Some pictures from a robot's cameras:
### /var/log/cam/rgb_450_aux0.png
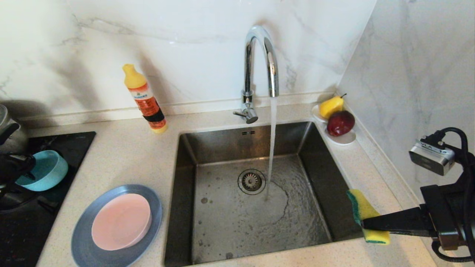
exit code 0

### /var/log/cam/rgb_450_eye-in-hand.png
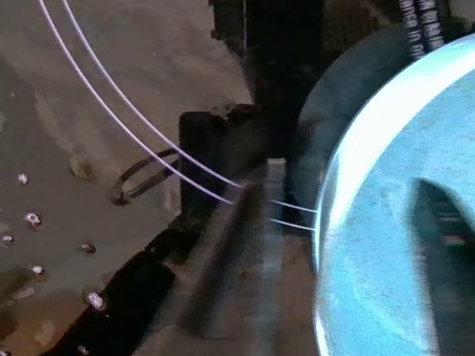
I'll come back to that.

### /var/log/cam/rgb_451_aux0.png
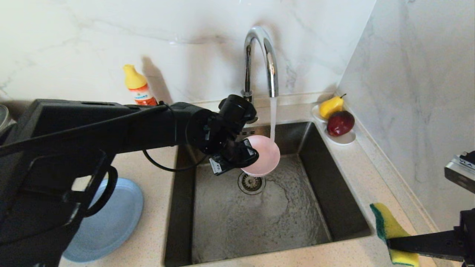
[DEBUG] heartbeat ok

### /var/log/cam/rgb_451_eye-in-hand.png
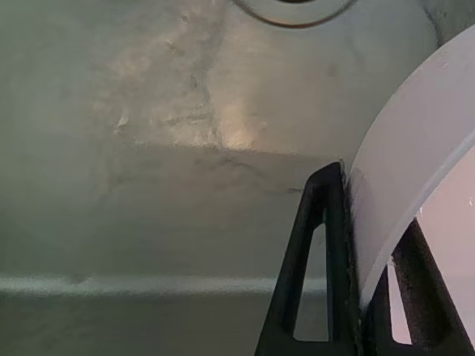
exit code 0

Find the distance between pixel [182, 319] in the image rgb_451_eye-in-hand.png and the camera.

Around 36 cm.

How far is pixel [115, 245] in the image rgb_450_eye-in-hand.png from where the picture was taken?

Around 20 cm.

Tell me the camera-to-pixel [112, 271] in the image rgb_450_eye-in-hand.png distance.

Around 20 cm.

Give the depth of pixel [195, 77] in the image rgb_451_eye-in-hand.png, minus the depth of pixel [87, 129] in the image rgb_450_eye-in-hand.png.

16 cm.

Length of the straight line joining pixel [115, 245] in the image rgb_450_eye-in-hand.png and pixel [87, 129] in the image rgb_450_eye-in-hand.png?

Around 4 cm.

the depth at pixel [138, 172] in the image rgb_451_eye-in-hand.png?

Around 37 cm.

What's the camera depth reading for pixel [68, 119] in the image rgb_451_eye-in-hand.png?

Around 35 cm.

